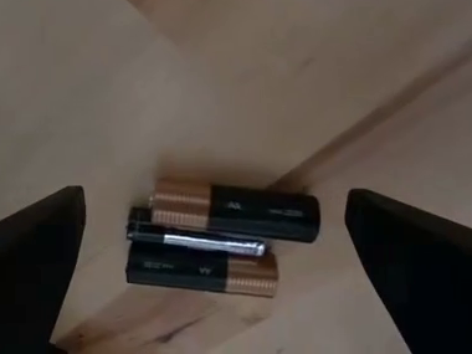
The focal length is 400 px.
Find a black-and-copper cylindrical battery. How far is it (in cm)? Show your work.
Location: (204, 206)
Endpoints: (150, 201), (319, 220)
Span in pixels = √((319 − 150)² + (220 − 201)²) = 170 px
Real span ≈ 4.9 cm
Depth = focal length × real span ÷ span in pixels = 400 × 4.9 ÷ 170 = 11.5 cm
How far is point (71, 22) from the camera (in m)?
0.104
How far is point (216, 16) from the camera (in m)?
0.101
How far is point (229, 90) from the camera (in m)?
0.110
